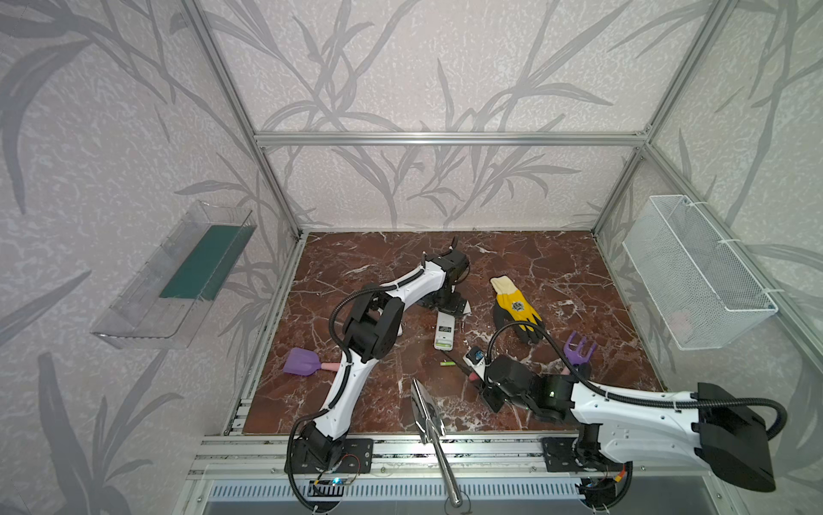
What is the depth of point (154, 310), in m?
0.639
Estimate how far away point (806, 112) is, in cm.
58.5
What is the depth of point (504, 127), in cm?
97.2
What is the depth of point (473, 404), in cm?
83.8
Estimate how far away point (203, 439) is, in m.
0.787
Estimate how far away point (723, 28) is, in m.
0.738
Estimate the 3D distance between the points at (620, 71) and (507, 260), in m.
0.638
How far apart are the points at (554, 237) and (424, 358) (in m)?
0.699
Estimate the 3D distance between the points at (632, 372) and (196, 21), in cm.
142.4
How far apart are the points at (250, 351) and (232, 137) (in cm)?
63.7
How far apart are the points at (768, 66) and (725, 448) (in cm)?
74.9
